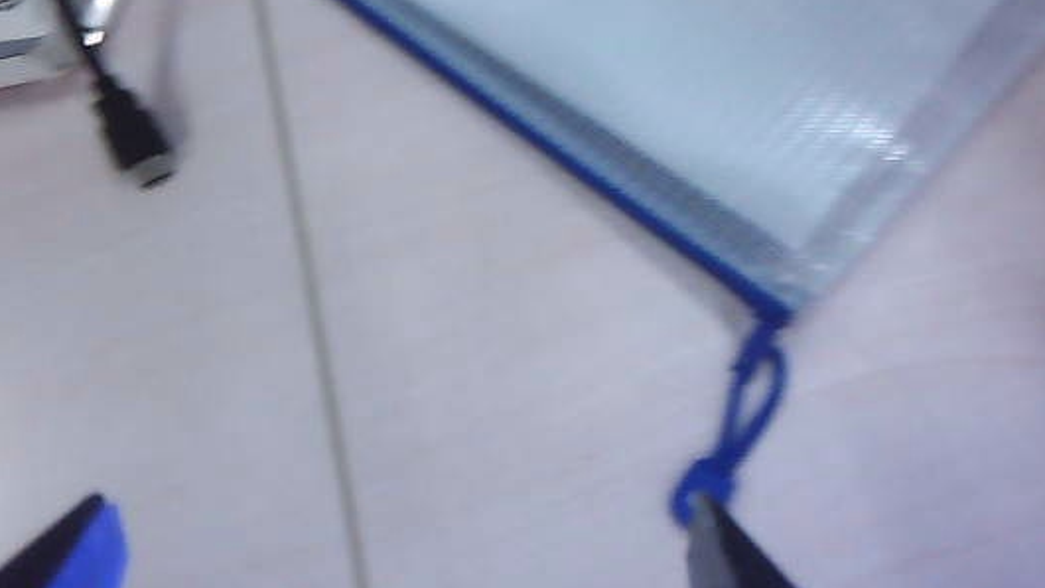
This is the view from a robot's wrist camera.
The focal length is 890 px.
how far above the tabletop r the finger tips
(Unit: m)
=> 0.193
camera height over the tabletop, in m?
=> 0.292
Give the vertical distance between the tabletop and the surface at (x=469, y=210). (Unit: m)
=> 0.000
